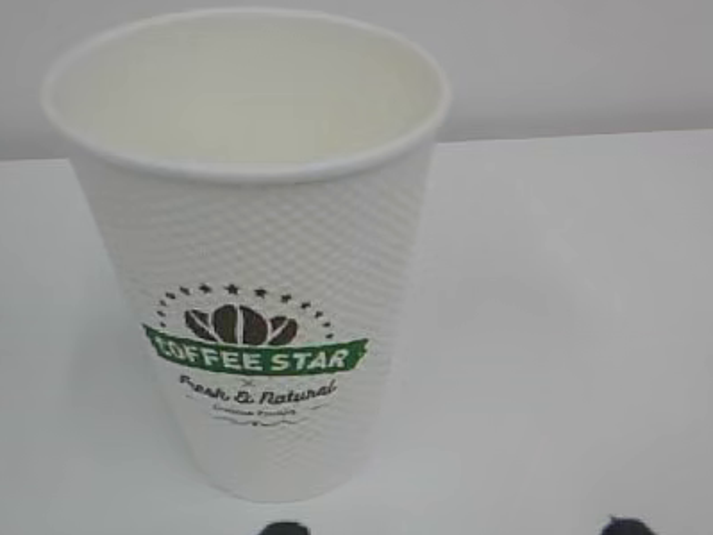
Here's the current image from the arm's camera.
I'm curious how wide the paper cup seen at (251, 260) is. No need to be exact. Reply in plain English.
The breadth of the paper cup seen at (251, 260) is about 77 mm.
